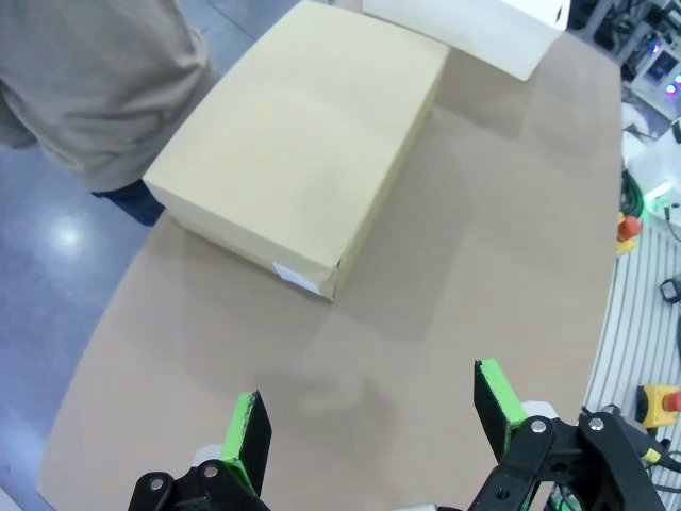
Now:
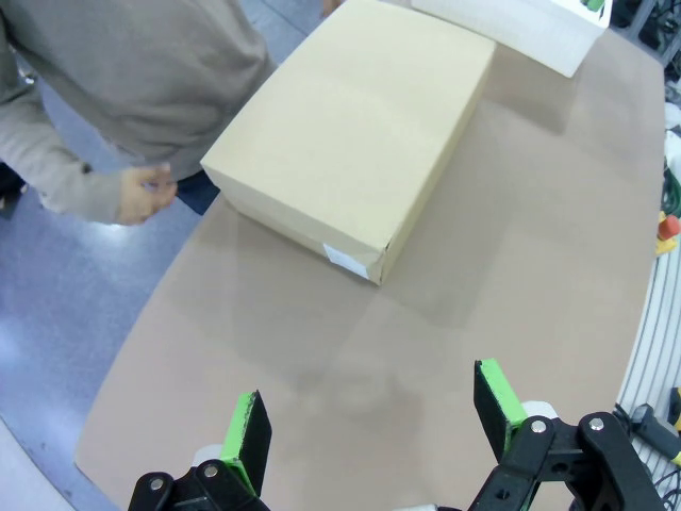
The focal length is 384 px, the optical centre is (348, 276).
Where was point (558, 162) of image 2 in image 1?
[513, 167]
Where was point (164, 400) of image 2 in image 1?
[119, 427]
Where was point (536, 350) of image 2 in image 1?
[496, 359]
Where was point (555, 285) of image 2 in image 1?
[513, 293]
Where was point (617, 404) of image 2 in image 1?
[583, 406]
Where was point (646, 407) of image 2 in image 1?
[612, 407]
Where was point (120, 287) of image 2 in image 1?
[74, 304]
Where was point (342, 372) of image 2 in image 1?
[298, 391]
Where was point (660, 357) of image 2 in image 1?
[622, 356]
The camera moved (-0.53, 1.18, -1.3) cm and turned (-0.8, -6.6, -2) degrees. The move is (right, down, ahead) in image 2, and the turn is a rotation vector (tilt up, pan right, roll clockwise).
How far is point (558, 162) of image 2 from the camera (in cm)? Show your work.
Match in image 1: (513, 167)
Lens distortion: too large to triangulate
Estimated depth ≈ 50.3 cm
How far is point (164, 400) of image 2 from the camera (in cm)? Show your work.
Match in image 1: (119, 427)
Lens distortion: too large to triangulate
Estimated depth ≈ 41.9 cm
